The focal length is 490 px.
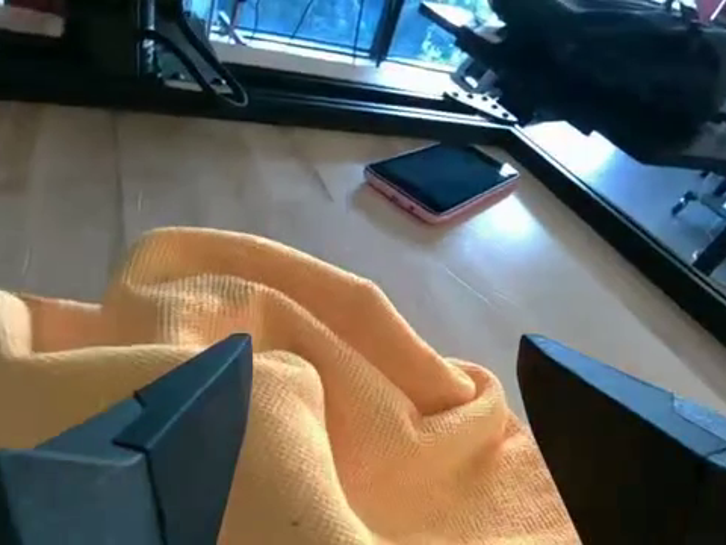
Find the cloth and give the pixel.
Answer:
(294, 409)

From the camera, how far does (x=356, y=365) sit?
182 millimetres

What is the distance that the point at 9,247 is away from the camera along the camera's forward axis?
0.21 m

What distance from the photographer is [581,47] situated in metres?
0.91

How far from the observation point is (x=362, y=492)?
17.0 centimetres

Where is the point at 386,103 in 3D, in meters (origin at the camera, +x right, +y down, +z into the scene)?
(0.022, -0.159, 0.461)

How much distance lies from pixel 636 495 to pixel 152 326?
14.4cm

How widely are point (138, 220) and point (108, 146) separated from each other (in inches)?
3.03

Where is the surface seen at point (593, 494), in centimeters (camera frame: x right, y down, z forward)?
(3.8, 3.7, 8.1)

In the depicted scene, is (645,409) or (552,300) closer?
(645,409)

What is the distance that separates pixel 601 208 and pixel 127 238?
356 millimetres

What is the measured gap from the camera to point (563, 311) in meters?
0.30

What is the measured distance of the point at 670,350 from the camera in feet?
0.99

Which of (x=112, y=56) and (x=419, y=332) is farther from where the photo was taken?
(x=112, y=56)

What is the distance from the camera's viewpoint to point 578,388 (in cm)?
8.4

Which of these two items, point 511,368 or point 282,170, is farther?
point 282,170

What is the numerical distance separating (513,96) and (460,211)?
79.1 cm

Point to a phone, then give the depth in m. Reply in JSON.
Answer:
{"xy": [442, 179], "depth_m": 0.374}

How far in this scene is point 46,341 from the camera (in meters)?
0.16
